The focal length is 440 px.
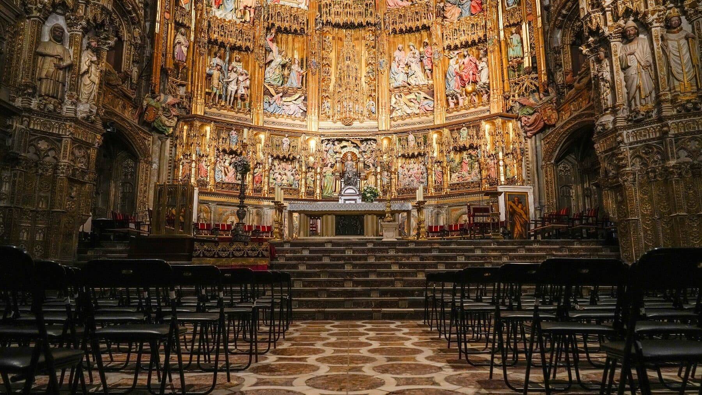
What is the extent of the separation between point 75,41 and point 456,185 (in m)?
12.8

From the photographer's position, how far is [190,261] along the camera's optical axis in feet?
28.6

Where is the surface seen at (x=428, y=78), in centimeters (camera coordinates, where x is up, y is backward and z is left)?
(503, -1844, -328)

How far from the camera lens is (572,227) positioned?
11.8 m

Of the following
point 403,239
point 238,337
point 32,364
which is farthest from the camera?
point 403,239

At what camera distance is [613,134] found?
10203 millimetres

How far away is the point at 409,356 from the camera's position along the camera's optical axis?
426 centimetres

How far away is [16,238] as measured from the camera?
938cm

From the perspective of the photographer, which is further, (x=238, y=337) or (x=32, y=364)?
(x=238, y=337)

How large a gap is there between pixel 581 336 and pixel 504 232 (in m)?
8.28

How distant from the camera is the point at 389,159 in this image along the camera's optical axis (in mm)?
17906

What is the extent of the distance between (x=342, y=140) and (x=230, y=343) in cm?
1379

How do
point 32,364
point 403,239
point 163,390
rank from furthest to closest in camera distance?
point 403,239 → point 163,390 → point 32,364

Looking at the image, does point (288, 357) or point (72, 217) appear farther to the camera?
point (72, 217)

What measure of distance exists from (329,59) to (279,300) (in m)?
14.4

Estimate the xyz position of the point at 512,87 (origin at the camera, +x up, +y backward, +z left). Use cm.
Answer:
(409, -1628, -600)

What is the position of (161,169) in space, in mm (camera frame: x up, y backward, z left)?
(975, -15391, 6678)

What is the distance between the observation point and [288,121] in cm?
1833

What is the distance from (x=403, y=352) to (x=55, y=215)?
30.5ft

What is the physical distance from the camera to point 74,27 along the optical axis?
36.2ft

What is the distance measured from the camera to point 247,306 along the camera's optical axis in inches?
177

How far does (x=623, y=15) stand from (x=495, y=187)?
668 cm

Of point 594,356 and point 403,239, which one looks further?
point 403,239
